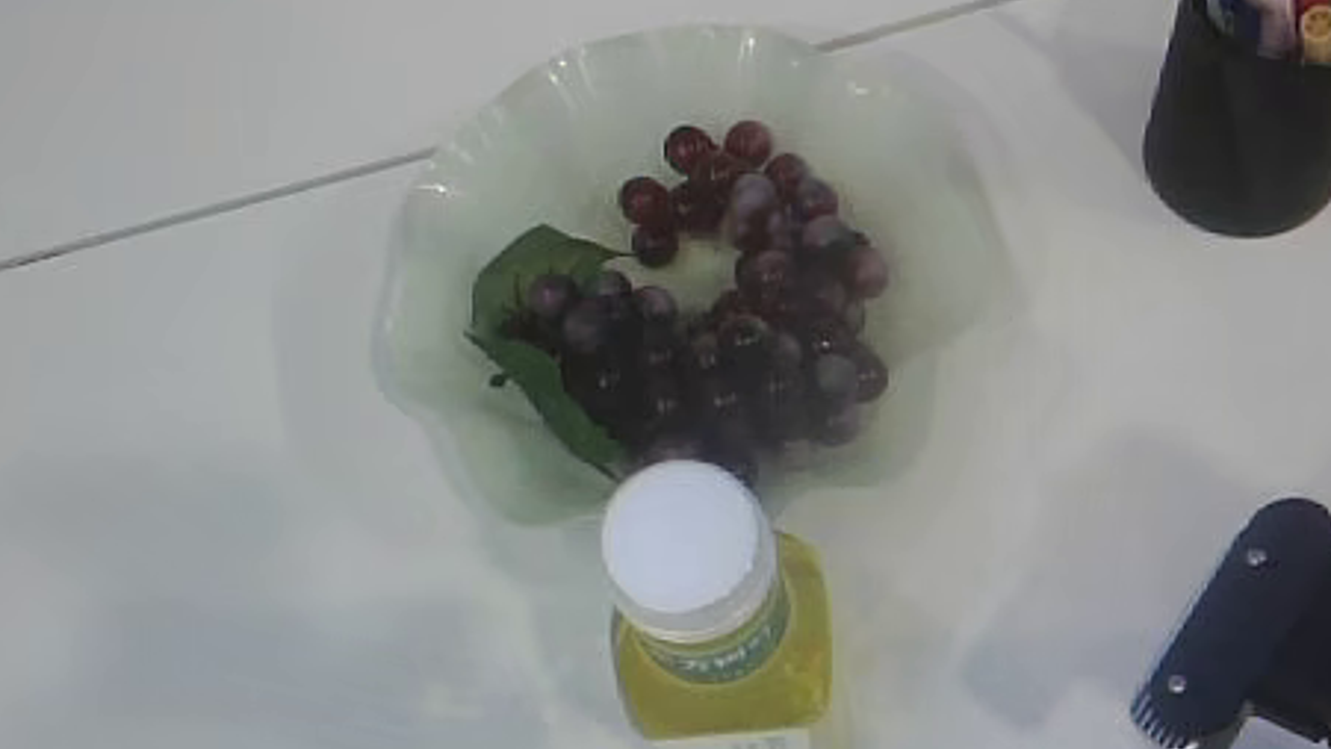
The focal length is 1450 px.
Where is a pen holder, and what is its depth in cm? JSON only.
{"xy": [1252, 137], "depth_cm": 52.2}
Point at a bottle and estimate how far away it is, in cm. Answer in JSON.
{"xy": [721, 608], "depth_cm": 33.1}
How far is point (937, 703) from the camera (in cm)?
52.0
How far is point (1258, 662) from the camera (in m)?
0.390
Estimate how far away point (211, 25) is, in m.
0.665
